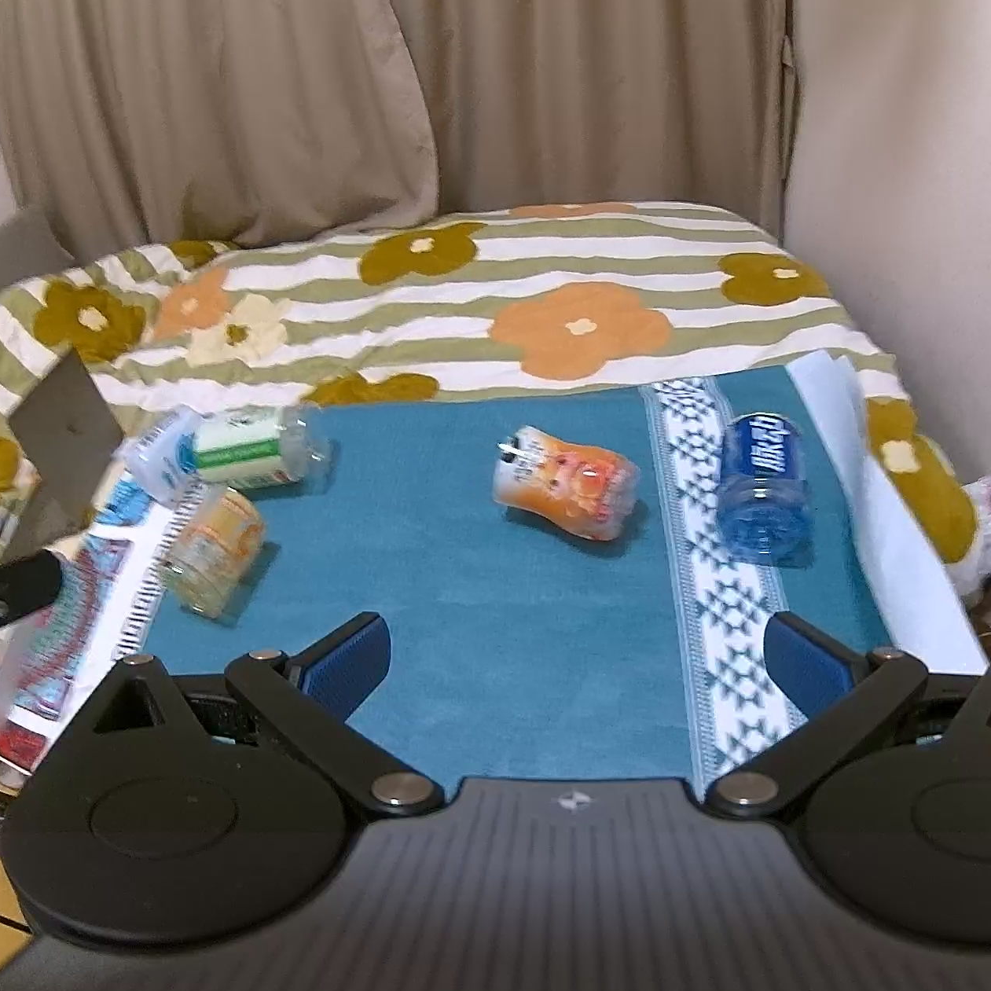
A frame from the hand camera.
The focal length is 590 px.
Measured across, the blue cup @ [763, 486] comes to 5.8 cm.
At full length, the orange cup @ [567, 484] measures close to 9.5 cm.
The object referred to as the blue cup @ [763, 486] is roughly 10.6 cm long.
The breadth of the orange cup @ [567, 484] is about 5.4 cm.
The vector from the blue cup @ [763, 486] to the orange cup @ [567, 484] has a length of 12.3 cm.
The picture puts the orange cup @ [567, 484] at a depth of 37.0 cm.
